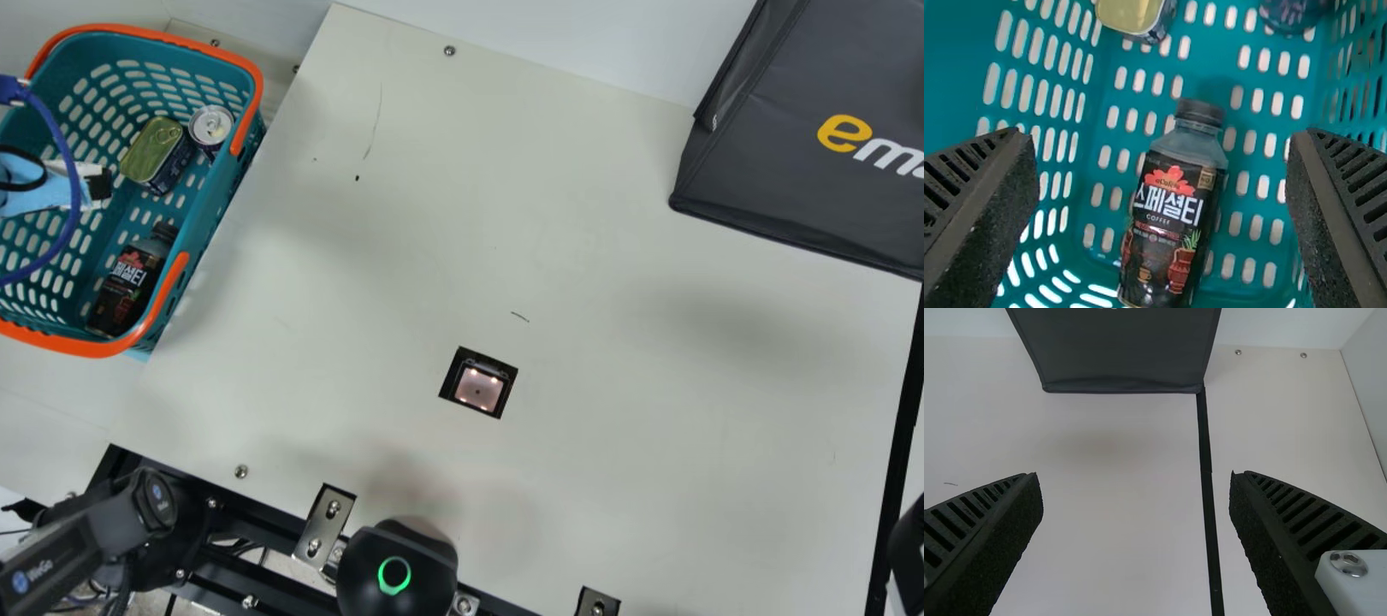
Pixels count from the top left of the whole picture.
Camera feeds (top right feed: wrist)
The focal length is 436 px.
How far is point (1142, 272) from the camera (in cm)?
31.8
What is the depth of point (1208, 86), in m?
0.397
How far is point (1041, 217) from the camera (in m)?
0.343
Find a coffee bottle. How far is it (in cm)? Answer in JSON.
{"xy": [1168, 212], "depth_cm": 31.9}
